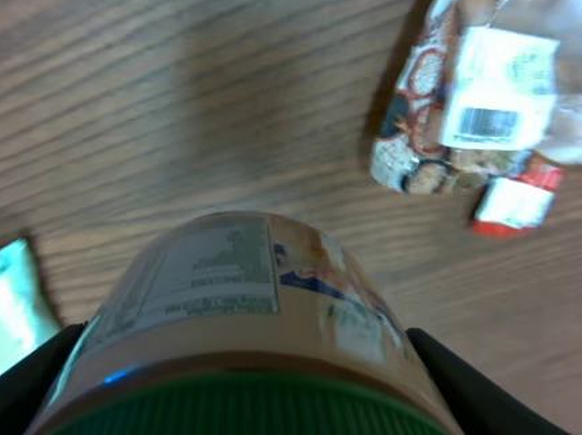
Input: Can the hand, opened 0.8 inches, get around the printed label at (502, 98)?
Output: no
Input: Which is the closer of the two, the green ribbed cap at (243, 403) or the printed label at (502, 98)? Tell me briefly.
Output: The green ribbed cap.
